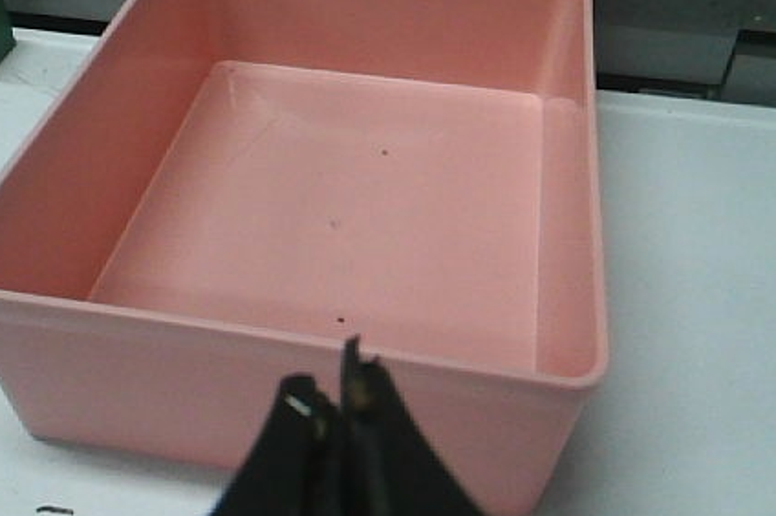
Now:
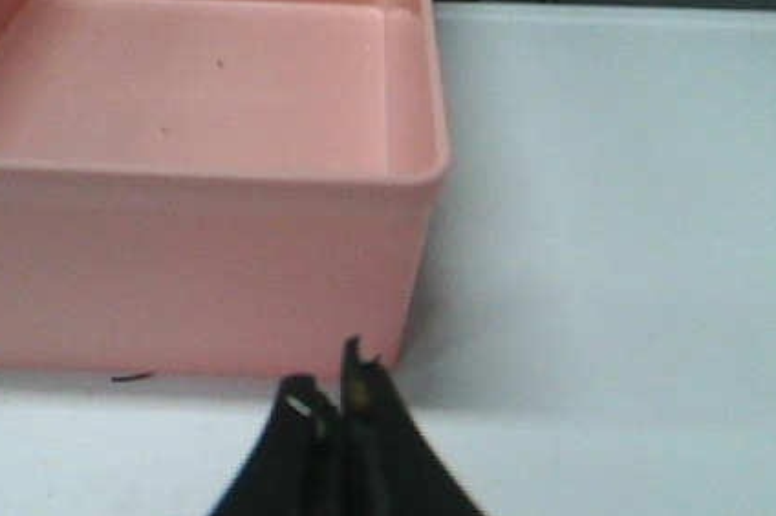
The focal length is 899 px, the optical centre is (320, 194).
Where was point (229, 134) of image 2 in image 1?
[391, 232]
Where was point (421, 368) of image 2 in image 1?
[557, 508]
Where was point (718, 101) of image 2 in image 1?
out of view
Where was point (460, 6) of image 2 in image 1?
[620, 96]
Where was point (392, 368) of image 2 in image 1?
[533, 508]
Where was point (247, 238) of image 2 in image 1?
[419, 410]
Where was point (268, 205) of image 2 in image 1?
[440, 391]
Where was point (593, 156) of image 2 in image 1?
[743, 287]
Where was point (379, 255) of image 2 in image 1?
[535, 436]
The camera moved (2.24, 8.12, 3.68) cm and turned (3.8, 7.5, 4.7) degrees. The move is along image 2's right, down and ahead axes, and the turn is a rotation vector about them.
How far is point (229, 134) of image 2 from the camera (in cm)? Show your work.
Same point in image 1: (391, 232)
Lens distortion: small
Without the rotation = (391, 232) rotated by (-3.8, -7.5, -4.7) degrees = (279, 291)
Shift in y = 291 - 134 = 157 px
Pixels from centre = 291 - 194 = 97 px
Depth = (focal length × move down - pixels from centre × move ahead) / shift = (899 × 8.12 - 97 × 3.68) / 157 = (7299.88 - 356.96) / 157 = 6942.92 / 157 = 44.2 cm
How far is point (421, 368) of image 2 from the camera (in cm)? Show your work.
Same point in image 1: (557, 508)
Lens distortion: small
Without the rotation = (557, 508) rotated by (-3.8, -7.5, -4.7) degrees = (466, 551)
Shift in y = 551 - 368 = 183 px
Pixels from centre = 551 - 194 = 357 px
Depth = (focal length × move down - pixels from centre × move ahead) / shift = (899 × 8.12 - 357 × 3.68) / 183 = (7299.88 - 1313.76) / 183 = 5986.12 / 183 = 32.7 cm
